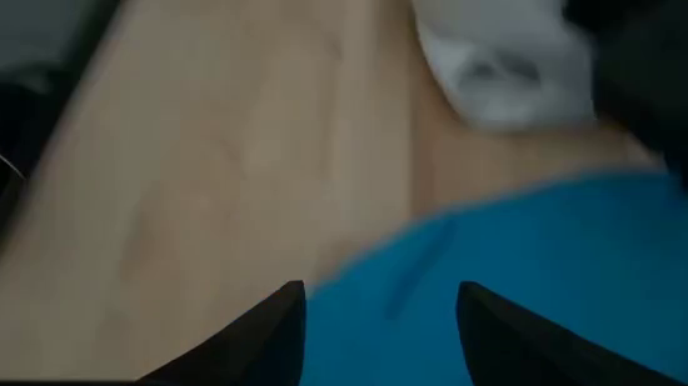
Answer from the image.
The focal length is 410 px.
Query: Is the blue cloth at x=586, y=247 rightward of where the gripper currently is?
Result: yes
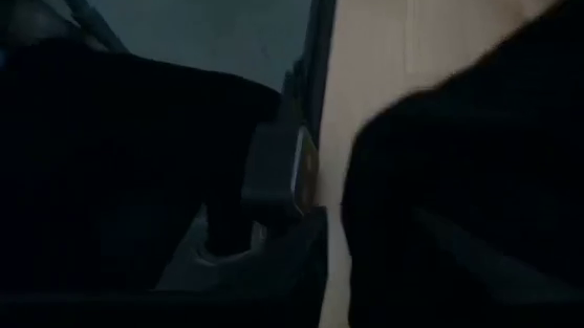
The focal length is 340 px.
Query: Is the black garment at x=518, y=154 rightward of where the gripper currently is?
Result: yes
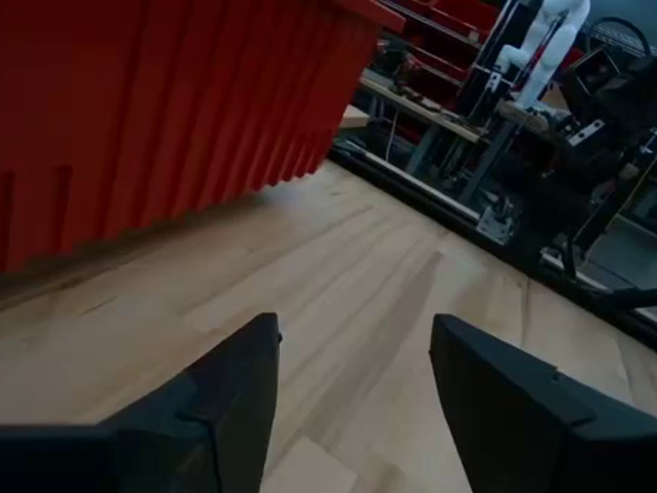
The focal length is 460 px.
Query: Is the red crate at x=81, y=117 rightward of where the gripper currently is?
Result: no
